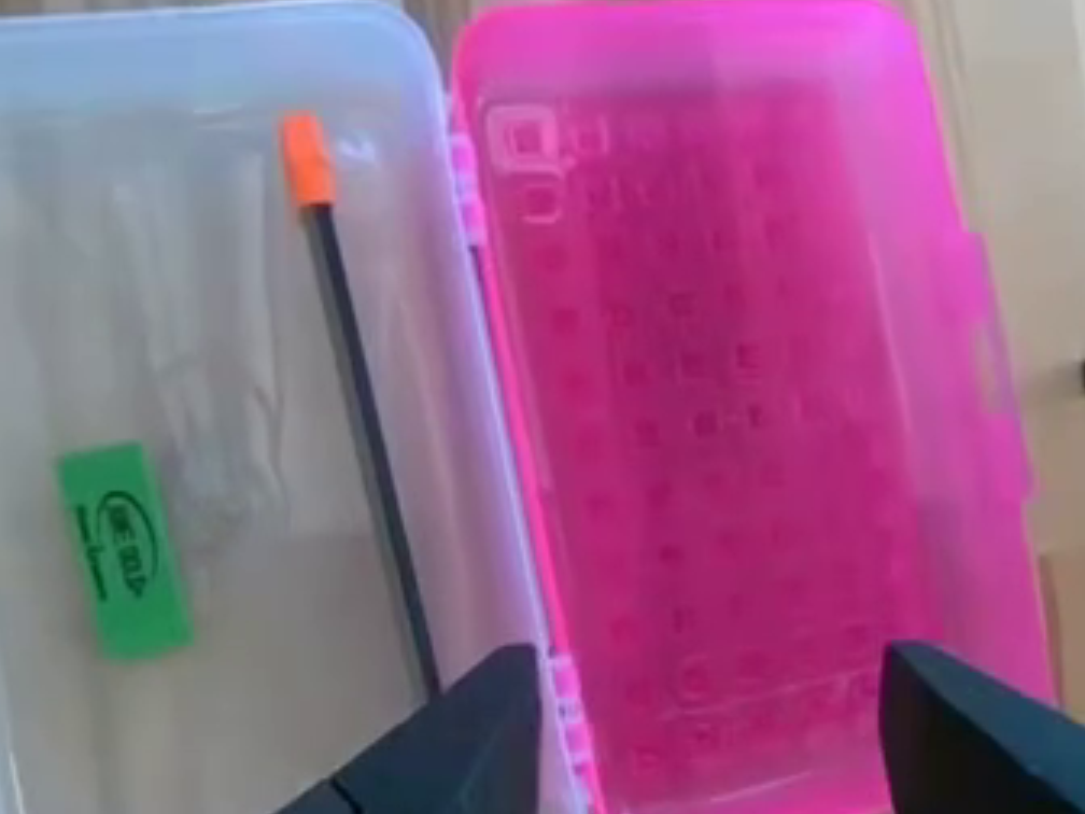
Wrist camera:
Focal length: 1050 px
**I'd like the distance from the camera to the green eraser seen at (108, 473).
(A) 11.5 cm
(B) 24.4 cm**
B

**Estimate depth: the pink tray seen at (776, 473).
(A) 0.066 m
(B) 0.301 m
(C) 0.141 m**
B

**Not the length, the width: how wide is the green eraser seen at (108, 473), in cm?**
2.0 cm

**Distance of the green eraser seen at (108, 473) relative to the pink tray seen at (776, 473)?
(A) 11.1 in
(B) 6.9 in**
B

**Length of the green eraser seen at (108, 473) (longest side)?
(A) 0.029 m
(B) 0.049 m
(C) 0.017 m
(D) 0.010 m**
B

